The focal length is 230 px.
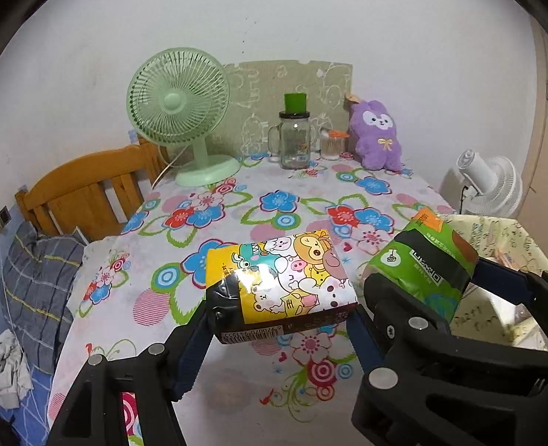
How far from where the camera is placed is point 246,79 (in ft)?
1.76

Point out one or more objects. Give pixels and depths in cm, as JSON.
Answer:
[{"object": "cartoon pack", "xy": [278, 282], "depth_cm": 10.7}]

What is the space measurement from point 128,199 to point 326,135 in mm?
670

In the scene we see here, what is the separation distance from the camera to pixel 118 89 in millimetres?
489

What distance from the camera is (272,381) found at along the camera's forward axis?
172mm

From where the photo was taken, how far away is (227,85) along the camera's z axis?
15.05 inches

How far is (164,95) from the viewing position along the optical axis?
1.129 feet

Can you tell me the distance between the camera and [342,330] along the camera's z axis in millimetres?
210

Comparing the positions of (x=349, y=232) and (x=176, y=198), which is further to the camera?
(x=176, y=198)

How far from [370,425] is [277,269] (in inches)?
3.24

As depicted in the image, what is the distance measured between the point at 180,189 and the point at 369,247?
42.9cm

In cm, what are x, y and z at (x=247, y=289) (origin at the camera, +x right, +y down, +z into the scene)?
(-1.3, 3.2, 10.5)

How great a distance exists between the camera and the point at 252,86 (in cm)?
55.2

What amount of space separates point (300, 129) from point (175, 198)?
32.2 centimetres

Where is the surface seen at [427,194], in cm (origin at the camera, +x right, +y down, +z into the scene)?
(35.7, -7.5, 44.2)

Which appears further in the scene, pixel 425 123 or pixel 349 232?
pixel 425 123

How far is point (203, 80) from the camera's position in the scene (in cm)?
35.2

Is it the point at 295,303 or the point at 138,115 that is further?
the point at 138,115
